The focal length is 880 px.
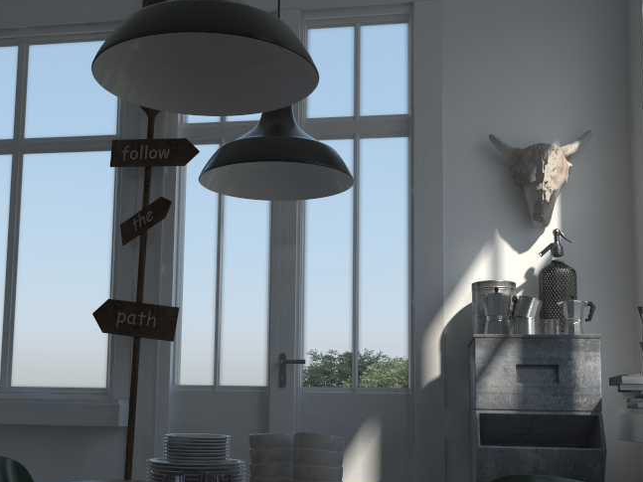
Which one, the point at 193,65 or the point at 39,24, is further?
the point at 39,24

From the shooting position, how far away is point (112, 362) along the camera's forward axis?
15.0ft

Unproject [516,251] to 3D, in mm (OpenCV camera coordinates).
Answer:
(955, 57, 4413)

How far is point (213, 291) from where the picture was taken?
4.63m

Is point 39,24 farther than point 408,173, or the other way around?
point 39,24

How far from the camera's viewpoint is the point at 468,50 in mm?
4638

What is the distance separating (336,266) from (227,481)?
18.5ft

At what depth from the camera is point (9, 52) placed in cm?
504

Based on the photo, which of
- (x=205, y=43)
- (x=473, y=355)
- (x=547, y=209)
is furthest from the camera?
(x=547, y=209)

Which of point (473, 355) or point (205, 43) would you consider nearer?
point (205, 43)

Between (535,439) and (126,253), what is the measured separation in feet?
7.44

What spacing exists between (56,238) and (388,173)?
1.84 meters

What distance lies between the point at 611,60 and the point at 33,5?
3.13 meters

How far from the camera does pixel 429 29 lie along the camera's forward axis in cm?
466

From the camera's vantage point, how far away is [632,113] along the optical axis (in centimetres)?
443

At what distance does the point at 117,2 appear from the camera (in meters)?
4.92

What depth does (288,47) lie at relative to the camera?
2354 millimetres

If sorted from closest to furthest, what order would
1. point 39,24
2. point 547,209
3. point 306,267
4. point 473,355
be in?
point 473,355 < point 547,209 < point 306,267 < point 39,24

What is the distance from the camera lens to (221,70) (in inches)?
111

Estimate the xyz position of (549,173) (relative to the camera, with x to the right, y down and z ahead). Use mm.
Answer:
(1077, -317, 4294)

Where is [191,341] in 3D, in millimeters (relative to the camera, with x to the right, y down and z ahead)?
(-686, 528, 4587)

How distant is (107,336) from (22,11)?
1920 mm

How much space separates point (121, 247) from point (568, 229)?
2.29m
